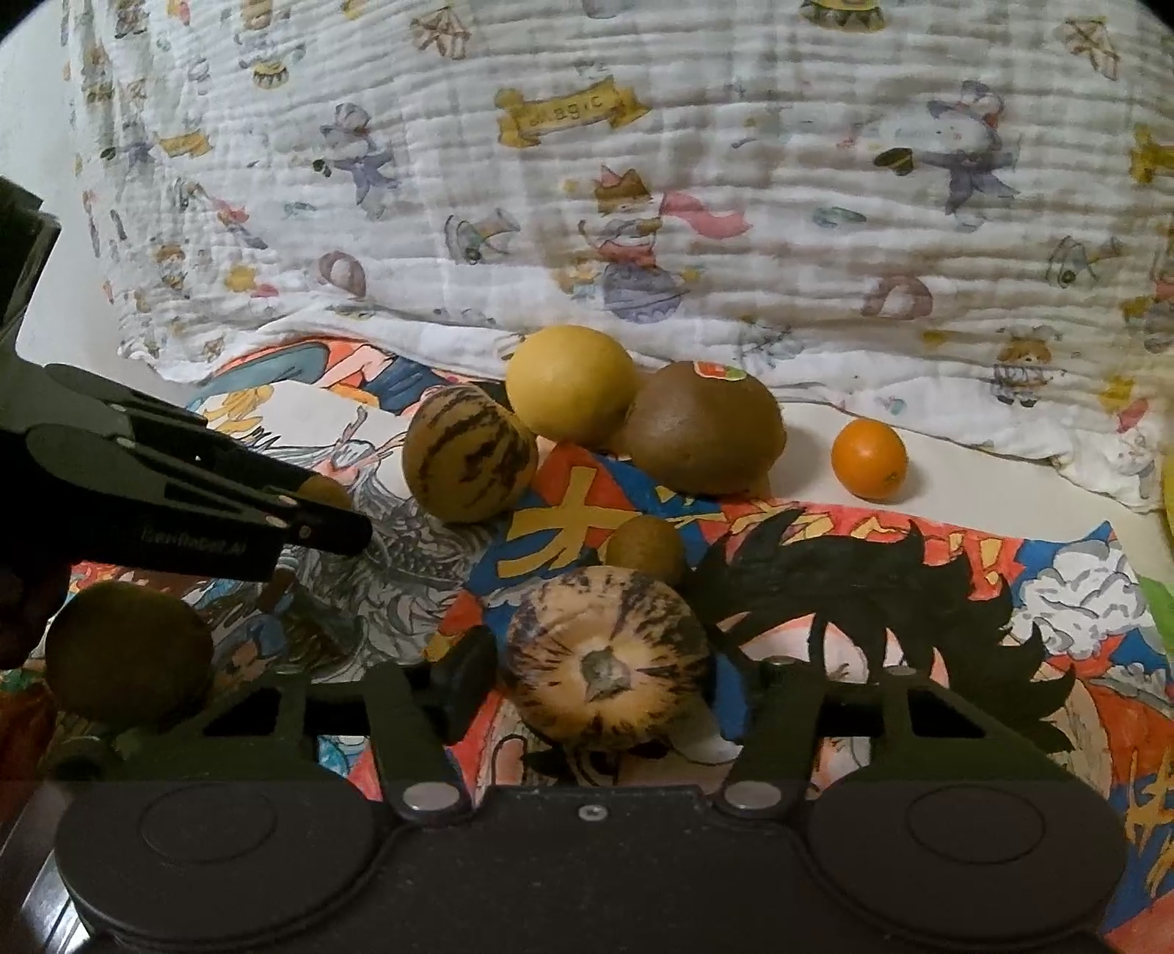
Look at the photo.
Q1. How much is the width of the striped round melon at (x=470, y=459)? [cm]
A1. 5.1

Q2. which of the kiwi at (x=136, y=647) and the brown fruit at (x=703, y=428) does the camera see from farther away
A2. brown fruit

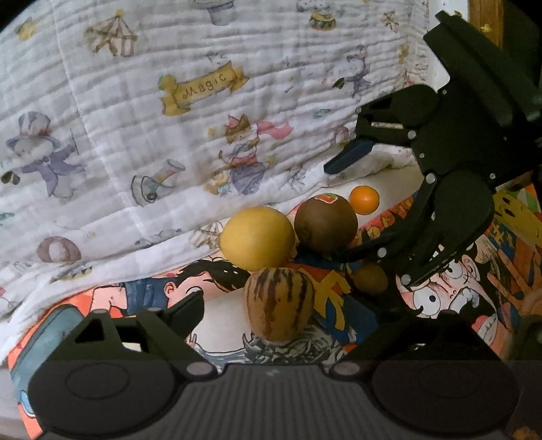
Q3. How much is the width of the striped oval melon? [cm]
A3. 4.4

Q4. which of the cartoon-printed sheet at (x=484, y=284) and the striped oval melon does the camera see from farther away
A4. cartoon-printed sheet

